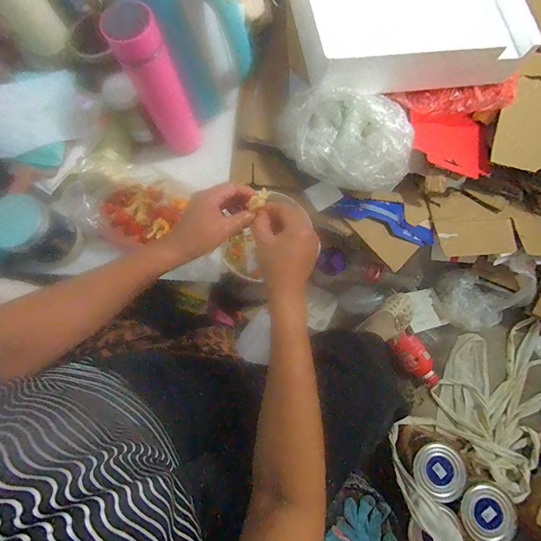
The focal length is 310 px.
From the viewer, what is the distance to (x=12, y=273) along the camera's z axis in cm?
49.2

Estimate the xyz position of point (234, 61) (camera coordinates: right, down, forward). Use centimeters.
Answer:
(-5.8, -33.8, 50.6)

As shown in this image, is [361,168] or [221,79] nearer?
[221,79]

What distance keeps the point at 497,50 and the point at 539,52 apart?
281mm

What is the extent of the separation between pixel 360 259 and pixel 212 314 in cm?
53.8

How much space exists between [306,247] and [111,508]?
282mm

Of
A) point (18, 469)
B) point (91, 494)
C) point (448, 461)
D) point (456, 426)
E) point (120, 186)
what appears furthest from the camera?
point (456, 426)

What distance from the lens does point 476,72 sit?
2.261 ft

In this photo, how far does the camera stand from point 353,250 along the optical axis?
921 millimetres

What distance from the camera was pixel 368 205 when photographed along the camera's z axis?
79.1 cm

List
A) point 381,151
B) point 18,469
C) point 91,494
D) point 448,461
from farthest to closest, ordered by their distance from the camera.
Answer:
point 448,461, point 381,151, point 91,494, point 18,469

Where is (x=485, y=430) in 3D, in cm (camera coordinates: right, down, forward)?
(59.8, 44.5, 87.0)

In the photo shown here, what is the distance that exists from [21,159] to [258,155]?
466mm

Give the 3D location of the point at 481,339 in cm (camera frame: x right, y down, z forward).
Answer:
(63.2, 20.7, 93.5)

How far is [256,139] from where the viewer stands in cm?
73.7

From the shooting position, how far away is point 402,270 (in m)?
1.009

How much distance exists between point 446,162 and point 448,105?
0.131 meters

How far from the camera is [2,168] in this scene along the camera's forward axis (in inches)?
18.22

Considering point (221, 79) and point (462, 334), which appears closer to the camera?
point (221, 79)

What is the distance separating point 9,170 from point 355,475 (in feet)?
2.982

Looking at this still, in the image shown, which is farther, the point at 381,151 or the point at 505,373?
the point at 505,373

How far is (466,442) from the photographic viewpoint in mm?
866

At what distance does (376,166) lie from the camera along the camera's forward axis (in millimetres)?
655
